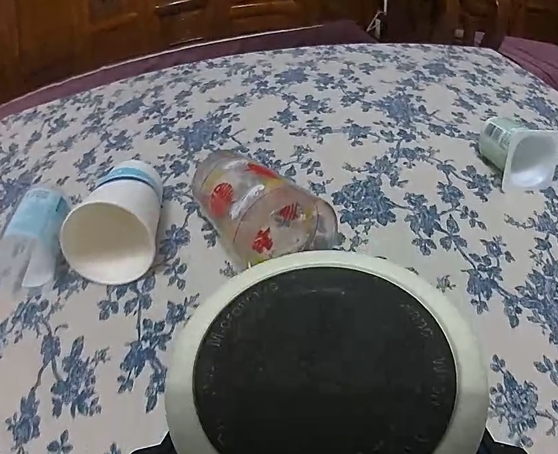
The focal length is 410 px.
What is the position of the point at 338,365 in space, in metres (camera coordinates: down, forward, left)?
(0.027, 0.076, -0.012)

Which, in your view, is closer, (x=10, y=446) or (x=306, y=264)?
(x=306, y=264)

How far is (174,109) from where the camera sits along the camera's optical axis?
0.514 meters

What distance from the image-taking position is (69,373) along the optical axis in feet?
0.757

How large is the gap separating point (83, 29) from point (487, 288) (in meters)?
1.378

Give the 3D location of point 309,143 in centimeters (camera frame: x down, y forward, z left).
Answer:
(-8.4, 40.8, -2.9)

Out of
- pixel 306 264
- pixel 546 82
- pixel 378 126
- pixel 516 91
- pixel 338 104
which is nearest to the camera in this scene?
pixel 306 264

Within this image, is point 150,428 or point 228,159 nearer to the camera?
point 150,428

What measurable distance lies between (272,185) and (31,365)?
8.06 inches

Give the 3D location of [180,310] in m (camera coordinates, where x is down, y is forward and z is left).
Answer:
(0.053, 0.262, 0.065)

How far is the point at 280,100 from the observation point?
499 millimetres

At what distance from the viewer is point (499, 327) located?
8.97 inches

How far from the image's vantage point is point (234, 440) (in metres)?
0.066

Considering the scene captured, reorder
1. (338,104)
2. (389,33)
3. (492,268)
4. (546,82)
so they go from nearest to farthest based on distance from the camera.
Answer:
1. (492,268)
2. (338,104)
3. (546,82)
4. (389,33)

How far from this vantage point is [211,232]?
1.047ft

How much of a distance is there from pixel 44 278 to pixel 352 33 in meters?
1.095

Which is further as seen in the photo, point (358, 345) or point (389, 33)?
point (389, 33)

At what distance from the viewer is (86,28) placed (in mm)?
1134

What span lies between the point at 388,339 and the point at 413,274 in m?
0.020

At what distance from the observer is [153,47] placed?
1.196 m

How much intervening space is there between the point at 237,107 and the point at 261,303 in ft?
1.433

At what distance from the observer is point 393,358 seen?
0.076m

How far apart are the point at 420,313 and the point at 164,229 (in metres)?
0.274
